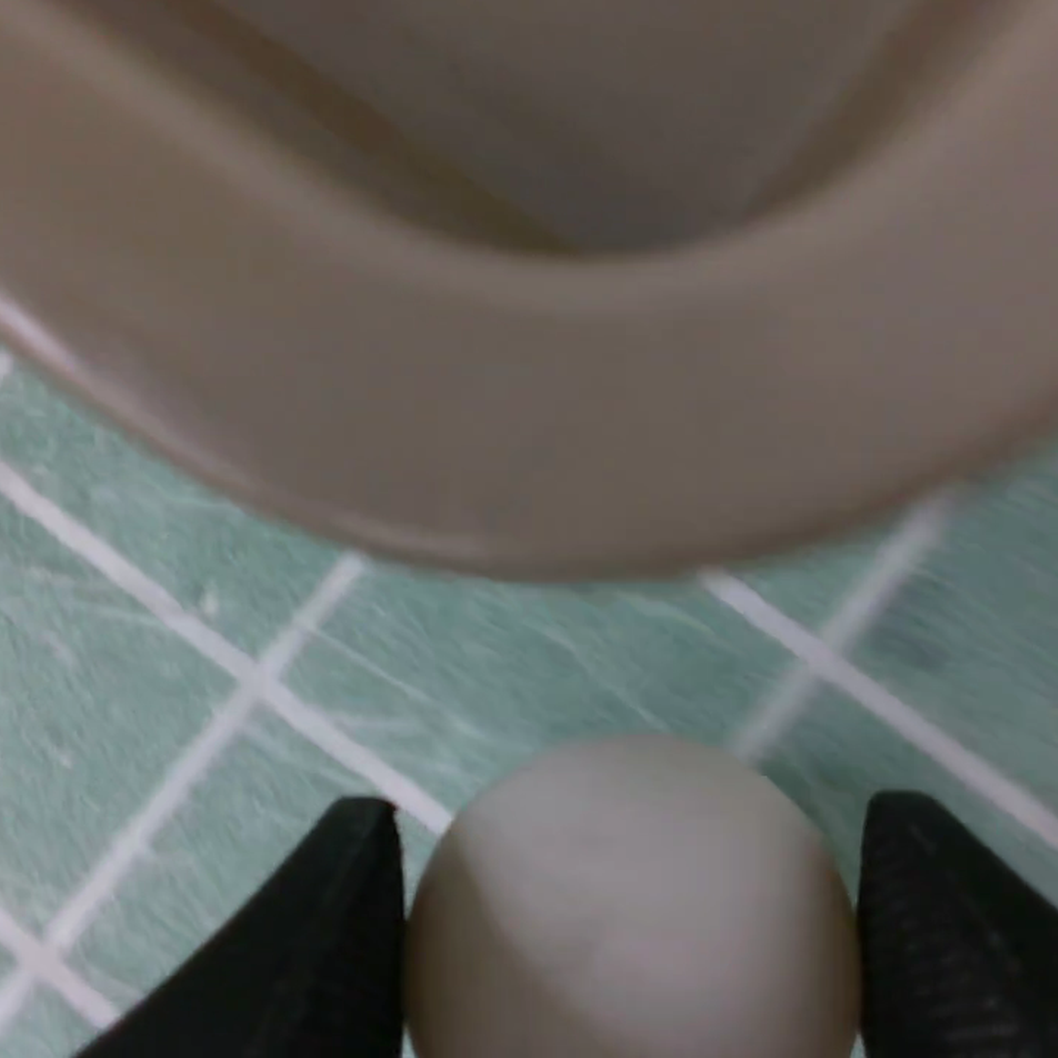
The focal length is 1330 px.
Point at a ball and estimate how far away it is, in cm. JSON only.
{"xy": [631, 930], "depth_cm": 10.5}
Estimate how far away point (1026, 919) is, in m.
0.092
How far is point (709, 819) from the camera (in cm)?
11.1
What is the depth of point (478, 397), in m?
0.123
